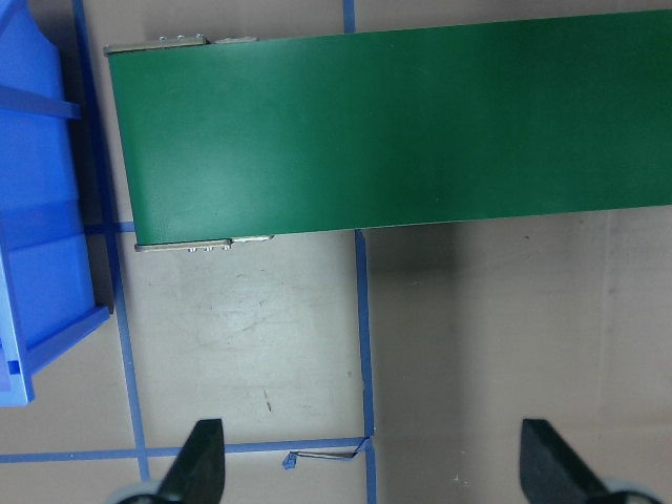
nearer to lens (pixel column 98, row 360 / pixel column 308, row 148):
pixel column 308, row 148
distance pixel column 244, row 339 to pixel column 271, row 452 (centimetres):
12.6
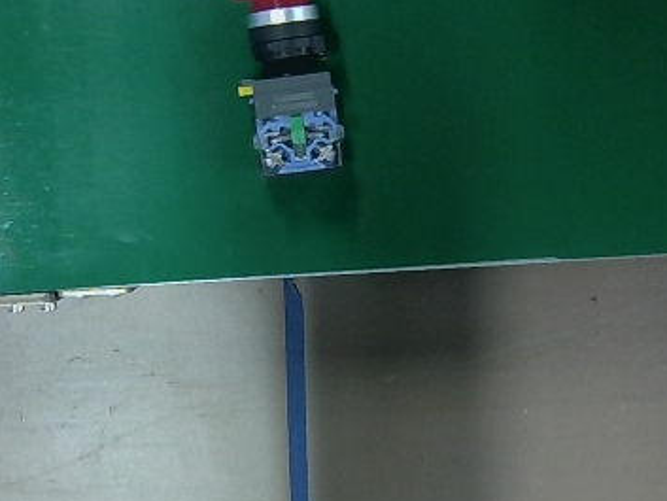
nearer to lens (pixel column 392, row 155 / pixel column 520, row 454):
pixel column 392, row 155
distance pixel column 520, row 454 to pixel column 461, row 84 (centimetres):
21.0
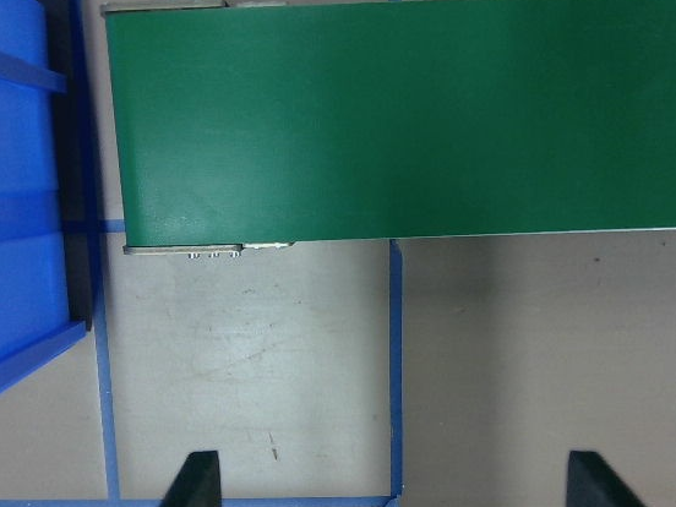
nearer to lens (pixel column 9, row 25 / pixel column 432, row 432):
pixel column 9, row 25
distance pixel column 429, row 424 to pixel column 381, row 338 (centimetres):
8.4
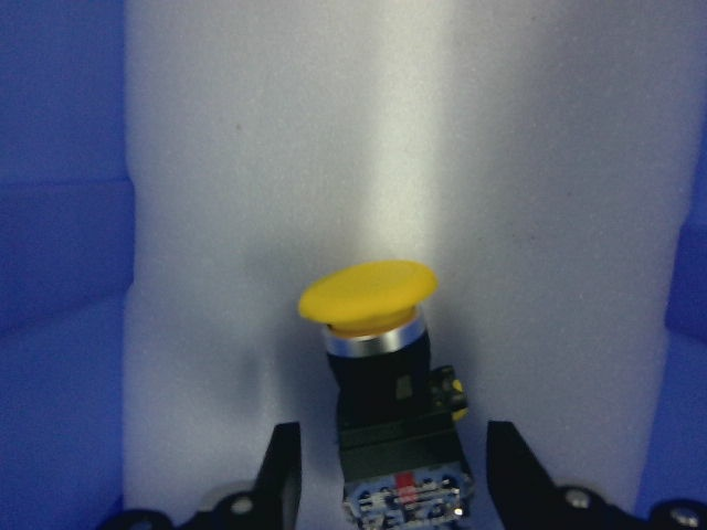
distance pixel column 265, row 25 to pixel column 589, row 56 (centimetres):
9.7
